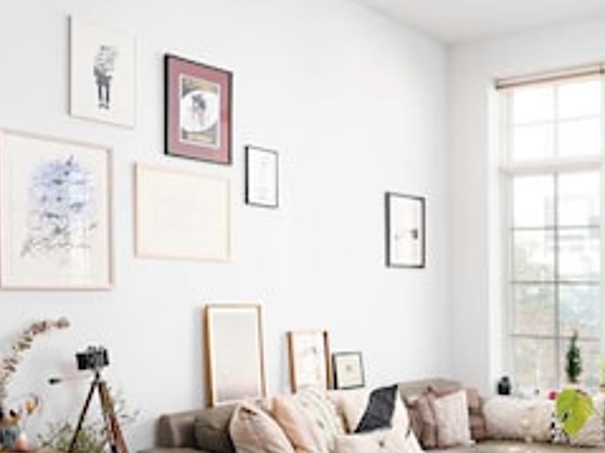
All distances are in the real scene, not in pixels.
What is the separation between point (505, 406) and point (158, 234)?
2281 millimetres

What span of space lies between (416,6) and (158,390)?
2777 mm

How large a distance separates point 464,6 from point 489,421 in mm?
2588

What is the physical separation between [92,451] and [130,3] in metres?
1.99

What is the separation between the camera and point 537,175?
512 centimetres

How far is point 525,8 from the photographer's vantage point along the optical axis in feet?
15.6

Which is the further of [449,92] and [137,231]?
[449,92]

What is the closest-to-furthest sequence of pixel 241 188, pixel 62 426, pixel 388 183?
1. pixel 62 426
2. pixel 241 188
3. pixel 388 183

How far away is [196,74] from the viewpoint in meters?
4.04

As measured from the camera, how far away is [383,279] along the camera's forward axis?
16.1 feet

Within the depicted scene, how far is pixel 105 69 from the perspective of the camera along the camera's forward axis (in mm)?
3728

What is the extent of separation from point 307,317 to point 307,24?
1.66 meters

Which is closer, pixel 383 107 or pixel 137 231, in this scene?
pixel 137 231

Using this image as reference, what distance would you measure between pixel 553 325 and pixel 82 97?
3.11 m

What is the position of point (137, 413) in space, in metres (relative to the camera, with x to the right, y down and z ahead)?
(-0.72, 0.87, 3.70)

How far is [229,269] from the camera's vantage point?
13.4 ft

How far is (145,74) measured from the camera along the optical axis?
3.87m

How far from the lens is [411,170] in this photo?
517 cm

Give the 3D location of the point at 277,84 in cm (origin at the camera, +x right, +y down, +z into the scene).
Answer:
(-10, -76, 441)

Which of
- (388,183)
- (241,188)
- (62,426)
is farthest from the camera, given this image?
(388,183)

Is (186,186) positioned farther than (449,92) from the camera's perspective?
No

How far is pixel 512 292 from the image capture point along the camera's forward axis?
518 cm

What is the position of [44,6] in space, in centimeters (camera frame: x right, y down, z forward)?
(-100, -88, 357)
